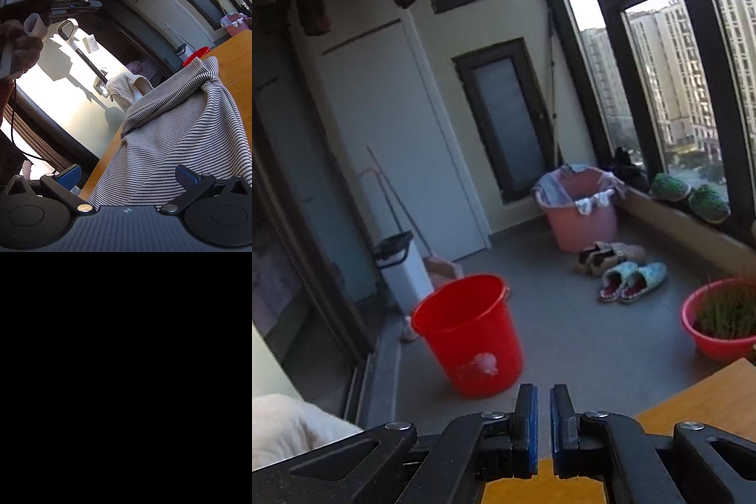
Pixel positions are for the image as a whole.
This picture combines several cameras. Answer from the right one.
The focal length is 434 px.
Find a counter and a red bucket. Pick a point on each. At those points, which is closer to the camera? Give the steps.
Counter: pixel (740, 417), depth ≈ 44.5 cm
Red bucket: pixel (469, 336), depth ≈ 128.9 cm
Compare the depths: 44.5 < 128.9
Closer: counter
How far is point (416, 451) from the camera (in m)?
0.089
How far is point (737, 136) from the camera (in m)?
1.243
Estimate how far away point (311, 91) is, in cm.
201.6
